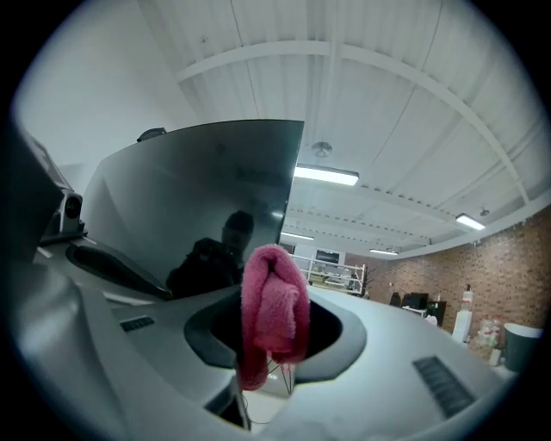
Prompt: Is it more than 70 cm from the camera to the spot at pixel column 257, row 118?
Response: Yes

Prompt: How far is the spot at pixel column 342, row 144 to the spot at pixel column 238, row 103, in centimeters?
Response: 124.5 cm

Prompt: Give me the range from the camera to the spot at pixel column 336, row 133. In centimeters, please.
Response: 118.0 cm

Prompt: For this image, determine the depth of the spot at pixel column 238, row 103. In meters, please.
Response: 1.095 m

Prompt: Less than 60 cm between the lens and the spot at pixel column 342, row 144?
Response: No

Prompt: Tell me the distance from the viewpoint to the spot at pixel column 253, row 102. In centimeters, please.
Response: 106.8 cm

